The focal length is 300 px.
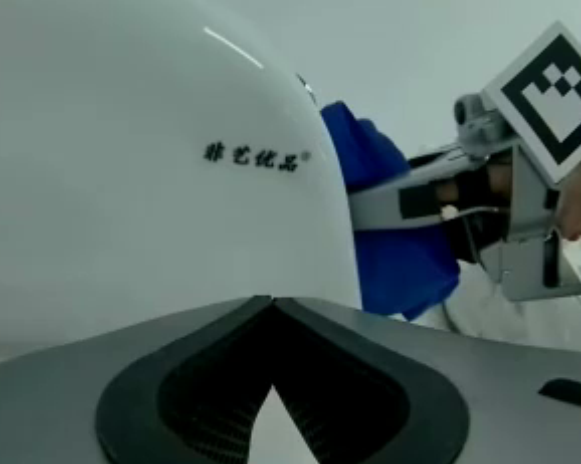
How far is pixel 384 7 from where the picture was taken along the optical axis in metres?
0.436

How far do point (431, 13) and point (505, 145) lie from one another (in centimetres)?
53.8

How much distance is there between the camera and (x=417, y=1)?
0.450 meters

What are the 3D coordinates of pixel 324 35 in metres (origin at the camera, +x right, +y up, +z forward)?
(0.063, 0.324, 0.434)

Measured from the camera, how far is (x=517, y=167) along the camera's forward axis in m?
0.148

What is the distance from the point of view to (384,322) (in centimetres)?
10.3

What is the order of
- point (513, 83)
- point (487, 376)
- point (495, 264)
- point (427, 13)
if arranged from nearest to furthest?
point (487, 376) < point (513, 83) < point (495, 264) < point (427, 13)

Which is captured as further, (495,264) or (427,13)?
(427,13)

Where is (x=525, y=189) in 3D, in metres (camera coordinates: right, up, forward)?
(0.134, 0.017, 0.152)

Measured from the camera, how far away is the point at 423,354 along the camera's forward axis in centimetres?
8.3

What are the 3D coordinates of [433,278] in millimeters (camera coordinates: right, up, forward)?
(103, -36, 218)

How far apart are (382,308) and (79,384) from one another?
0.210m

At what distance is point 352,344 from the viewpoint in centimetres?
8.7

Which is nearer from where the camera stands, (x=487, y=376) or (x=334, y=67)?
(x=487, y=376)

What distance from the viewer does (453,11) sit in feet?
1.640

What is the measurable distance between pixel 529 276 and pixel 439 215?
7.8cm

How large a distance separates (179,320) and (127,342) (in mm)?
19

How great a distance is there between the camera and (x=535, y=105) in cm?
13.1

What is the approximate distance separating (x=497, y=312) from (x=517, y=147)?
3.405ft

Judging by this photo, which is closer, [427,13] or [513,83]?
[513,83]

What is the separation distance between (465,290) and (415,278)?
0.963 metres

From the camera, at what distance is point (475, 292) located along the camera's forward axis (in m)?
0.995

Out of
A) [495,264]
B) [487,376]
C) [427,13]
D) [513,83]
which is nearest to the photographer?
[487,376]
